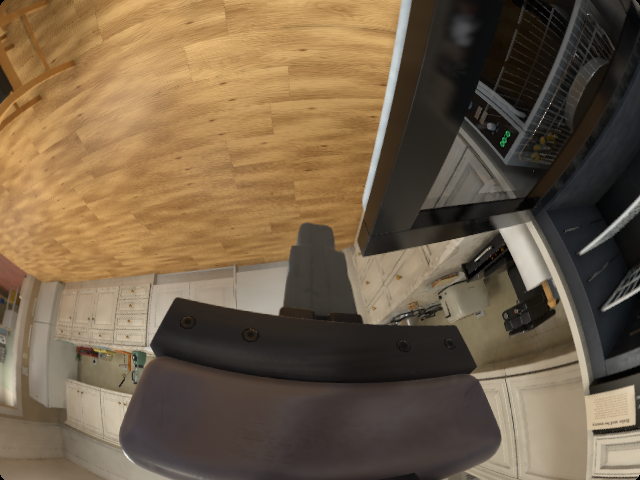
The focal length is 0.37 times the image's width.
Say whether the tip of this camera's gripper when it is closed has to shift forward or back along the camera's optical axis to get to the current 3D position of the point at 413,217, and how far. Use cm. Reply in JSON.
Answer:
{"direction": "forward", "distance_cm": 13.4}

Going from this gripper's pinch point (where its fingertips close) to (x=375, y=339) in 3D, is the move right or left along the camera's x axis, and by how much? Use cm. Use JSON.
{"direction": "right", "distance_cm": 2.0}

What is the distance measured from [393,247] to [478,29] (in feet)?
0.99

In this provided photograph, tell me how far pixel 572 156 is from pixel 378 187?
0.39 metres

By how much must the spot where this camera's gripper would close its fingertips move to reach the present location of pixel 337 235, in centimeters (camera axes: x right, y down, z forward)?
(16.5, -4.3, 203.7)

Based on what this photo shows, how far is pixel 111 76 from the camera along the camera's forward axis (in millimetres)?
631

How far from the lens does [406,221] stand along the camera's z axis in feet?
0.96

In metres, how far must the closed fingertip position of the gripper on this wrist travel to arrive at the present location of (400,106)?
0.13

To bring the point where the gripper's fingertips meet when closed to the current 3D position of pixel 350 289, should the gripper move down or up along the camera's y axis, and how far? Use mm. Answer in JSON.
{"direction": "down", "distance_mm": 18}

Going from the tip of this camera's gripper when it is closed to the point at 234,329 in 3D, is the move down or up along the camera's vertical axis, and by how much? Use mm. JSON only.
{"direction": "down", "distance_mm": 22}

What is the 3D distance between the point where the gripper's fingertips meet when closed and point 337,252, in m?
0.04

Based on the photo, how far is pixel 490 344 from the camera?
1.16 m

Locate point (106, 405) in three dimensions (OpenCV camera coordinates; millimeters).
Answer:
(-2500, 1938, 1498)

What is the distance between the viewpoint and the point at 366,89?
40.88 inches

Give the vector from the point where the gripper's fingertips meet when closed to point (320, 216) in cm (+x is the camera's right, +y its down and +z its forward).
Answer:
(0.8, -19.0, 175.1)

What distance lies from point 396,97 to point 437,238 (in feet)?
0.84

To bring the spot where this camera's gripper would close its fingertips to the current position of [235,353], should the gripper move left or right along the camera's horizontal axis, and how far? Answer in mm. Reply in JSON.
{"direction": "left", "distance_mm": 16}

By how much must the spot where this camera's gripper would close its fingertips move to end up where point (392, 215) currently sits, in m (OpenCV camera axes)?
(0.090, -0.031, 0.121)

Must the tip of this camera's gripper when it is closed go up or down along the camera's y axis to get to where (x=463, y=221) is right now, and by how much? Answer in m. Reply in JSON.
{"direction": "up", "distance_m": 0.031}

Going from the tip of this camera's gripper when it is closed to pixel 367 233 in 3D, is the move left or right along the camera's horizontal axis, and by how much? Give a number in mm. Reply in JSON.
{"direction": "right", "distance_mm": 68}
